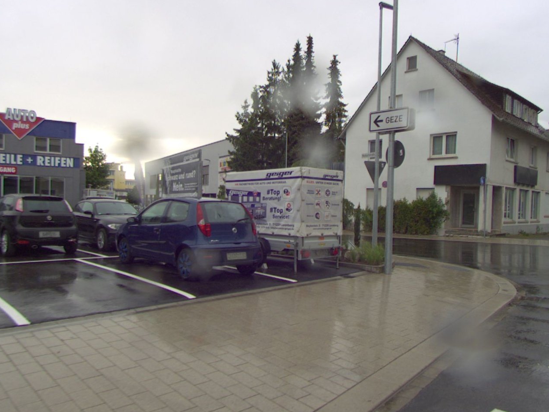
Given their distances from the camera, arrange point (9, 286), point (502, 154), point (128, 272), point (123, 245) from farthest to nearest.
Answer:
point (502, 154)
point (123, 245)
point (128, 272)
point (9, 286)

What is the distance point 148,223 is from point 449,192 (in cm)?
2189

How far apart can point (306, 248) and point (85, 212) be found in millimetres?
6990

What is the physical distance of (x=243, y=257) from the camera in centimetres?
780

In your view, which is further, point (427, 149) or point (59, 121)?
point (59, 121)

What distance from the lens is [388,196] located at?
95.2ft

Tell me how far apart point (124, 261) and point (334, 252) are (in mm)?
4601

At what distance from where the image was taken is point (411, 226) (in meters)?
26.9

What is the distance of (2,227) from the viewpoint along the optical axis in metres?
9.72

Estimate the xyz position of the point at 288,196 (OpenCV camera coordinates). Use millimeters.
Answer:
(292, -193, 9216)

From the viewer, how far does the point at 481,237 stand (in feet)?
80.4

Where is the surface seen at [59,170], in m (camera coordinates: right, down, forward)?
(-19.38, -3.10, 37.64)

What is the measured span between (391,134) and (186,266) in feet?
78.1

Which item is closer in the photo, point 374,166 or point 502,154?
point 374,166

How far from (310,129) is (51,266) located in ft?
97.8

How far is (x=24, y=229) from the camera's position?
953 cm

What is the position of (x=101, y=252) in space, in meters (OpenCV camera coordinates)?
(-4.59, 1.18, 11.07)

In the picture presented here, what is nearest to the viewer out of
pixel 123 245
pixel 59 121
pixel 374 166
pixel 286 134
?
pixel 123 245

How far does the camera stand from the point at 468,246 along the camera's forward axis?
26.8m

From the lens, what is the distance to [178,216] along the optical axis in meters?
8.11

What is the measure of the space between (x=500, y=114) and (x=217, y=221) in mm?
21742

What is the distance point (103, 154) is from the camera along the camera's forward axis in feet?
200

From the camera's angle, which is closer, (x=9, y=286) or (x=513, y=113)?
(x=9, y=286)
